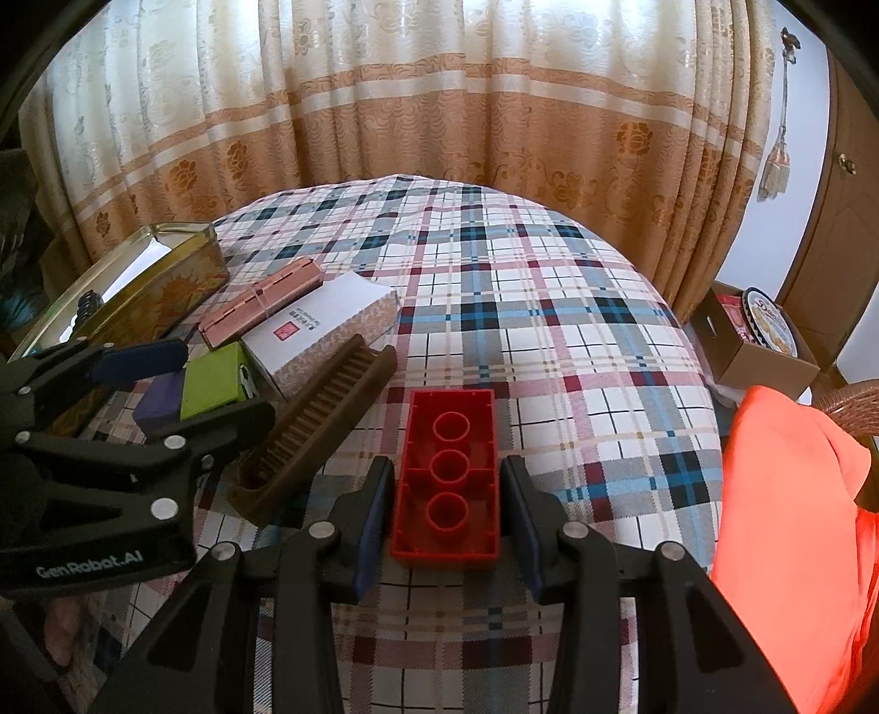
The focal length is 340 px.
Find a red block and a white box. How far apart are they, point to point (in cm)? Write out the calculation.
Red block: pixel (446, 509), depth ≈ 9.7 cm
White box: pixel (288, 348), depth ≈ 14.1 cm
Offset in the image plane ≈ 8.9 cm
Depth offset = 14.1 - 9.7 = 4.4 cm
Straight-line distance = √(offset in the image plane² + depth offset²) = √(8.9² + 4.4²) = 9.9 cm
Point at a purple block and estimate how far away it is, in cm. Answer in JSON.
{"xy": [157, 410], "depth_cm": 12.5}
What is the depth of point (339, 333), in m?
0.15
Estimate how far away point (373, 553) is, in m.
0.08
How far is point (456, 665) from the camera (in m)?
0.07
